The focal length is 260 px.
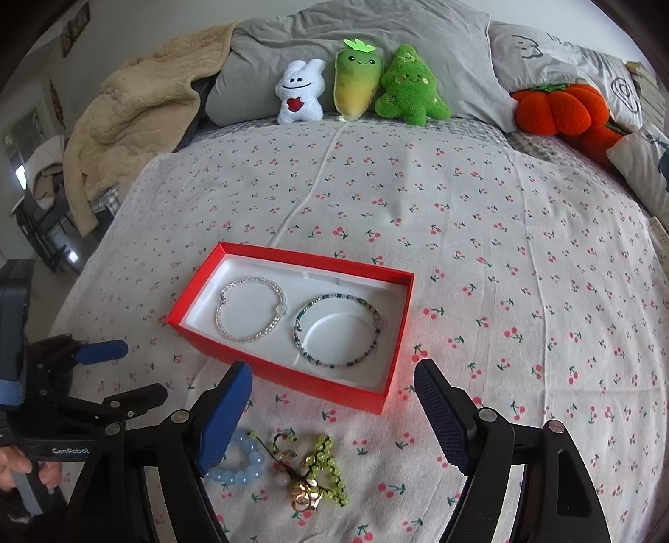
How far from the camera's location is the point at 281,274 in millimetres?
216

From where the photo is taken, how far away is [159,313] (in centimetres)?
24.4

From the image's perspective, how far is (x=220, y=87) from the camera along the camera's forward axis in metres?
0.59

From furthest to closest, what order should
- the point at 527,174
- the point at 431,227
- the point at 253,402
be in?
the point at 527,174 > the point at 431,227 > the point at 253,402

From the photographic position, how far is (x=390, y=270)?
0.18 meters

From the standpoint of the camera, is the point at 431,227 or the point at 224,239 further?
the point at 224,239

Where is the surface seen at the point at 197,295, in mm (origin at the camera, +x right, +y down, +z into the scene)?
(-120, 19, 205)

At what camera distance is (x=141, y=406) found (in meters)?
0.12

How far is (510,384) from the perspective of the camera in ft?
0.52

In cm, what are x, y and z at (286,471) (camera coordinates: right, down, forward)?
(-3.4, 13.8, 14.1)

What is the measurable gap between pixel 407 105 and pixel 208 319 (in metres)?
0.53

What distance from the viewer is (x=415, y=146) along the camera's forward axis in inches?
13.54

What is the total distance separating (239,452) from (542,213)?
0.43m

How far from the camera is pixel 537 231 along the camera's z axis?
25.9cm

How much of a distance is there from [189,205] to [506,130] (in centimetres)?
77.2

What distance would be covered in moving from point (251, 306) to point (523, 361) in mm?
233

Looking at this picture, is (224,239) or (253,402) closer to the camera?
(253,402)

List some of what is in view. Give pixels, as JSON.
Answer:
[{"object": "beige blanket", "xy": [133, 120]}, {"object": "orange pumpkin cushion", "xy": [562, 109]}]
